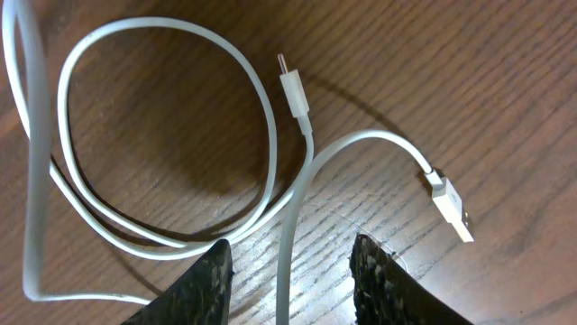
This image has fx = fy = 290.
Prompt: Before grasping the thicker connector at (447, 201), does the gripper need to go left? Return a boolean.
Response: false

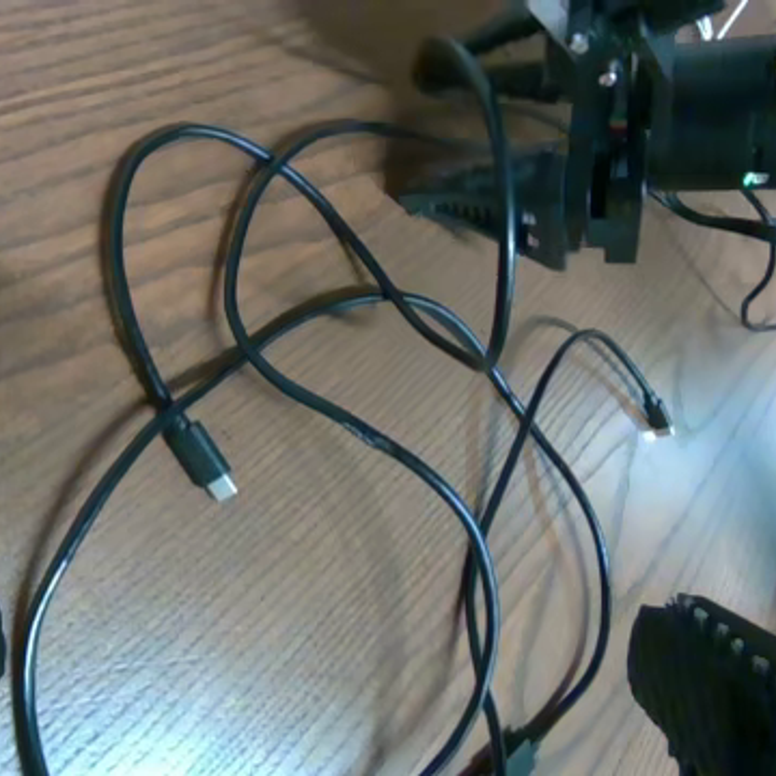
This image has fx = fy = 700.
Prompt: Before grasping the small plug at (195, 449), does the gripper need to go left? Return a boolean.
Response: true

